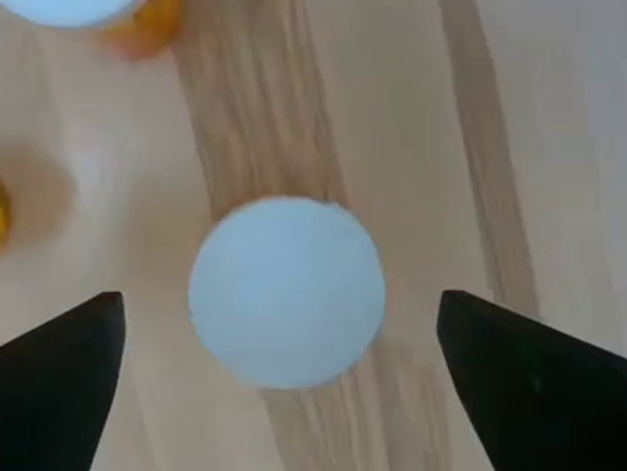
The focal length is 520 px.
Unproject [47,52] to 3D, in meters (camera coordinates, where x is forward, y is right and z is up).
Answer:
(0.162, -0.088, 0.061)

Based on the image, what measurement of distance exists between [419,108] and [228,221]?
96 mm

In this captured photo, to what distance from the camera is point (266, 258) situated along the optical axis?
0.12 metres

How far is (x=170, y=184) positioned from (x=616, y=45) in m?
0.16

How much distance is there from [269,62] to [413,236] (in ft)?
0.26

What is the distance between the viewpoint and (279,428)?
0.20m

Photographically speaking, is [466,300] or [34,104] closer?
[466,300]

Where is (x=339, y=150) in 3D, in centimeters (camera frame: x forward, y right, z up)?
(18.1, 0.8, 2.9)

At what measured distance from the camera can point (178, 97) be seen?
17.1 centimetres

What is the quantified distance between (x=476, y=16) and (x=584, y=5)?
0.04 m

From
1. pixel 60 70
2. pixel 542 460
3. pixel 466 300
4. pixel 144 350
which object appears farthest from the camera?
pixel 144 350

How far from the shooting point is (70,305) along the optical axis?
0.18 meters

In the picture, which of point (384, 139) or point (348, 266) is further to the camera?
point (384, 139)

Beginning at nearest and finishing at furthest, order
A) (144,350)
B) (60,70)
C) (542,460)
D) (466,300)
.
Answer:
(542,460), (466,300), (60,70), (144,350)

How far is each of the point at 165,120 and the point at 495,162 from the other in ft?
0.38

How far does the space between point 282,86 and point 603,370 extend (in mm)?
130

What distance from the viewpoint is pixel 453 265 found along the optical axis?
7.64 inches

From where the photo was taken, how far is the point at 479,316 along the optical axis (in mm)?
96

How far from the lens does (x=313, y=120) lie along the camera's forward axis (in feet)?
0.58

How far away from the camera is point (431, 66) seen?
0.18 metres

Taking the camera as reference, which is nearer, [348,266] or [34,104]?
[348,266]

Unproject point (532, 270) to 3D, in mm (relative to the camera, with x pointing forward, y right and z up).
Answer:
(199, 77, -12)

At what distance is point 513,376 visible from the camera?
0.09 m
